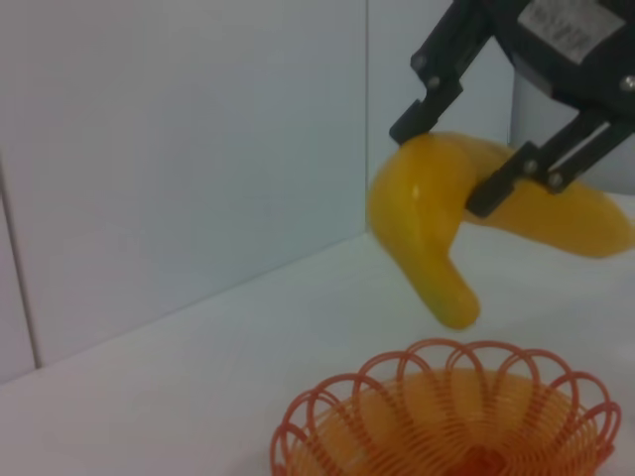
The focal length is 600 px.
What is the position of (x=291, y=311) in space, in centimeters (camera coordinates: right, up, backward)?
(-1.6, -5.9, -49.9)

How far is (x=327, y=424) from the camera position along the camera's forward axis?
11.62 inches

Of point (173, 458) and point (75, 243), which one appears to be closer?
point (173, 458)

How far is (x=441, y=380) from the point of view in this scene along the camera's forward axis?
0.33 meters

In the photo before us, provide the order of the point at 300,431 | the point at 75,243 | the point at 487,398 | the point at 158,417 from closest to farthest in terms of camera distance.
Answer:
the point at 300,431 < the point at 487,398 < the point at 158,417 < the point at 75,243

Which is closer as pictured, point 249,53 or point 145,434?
point 145,434

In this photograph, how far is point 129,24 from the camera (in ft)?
1.36

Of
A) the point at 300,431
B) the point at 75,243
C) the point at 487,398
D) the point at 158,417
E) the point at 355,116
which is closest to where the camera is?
the point at 300,431

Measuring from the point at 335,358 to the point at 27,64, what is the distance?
0.900ft

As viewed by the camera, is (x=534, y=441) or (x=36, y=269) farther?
(x=36, y=269)

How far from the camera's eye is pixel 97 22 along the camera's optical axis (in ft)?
1.31

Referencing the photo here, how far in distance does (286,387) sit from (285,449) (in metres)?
0.13

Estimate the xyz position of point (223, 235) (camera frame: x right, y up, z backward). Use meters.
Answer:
(-0.076, 0.005, -0.524)

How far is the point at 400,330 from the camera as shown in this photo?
1.514 feet

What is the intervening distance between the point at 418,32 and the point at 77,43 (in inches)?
15.82

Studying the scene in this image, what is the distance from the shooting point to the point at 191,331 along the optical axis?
0.47m

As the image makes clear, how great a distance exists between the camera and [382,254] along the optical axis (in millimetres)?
620

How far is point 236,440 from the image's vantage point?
1.129 feet

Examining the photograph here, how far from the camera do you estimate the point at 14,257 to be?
0.39 m

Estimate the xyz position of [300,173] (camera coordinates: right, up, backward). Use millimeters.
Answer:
(-10, 65, -578)

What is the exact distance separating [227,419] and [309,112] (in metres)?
0.31

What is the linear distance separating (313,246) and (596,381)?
35.0cm
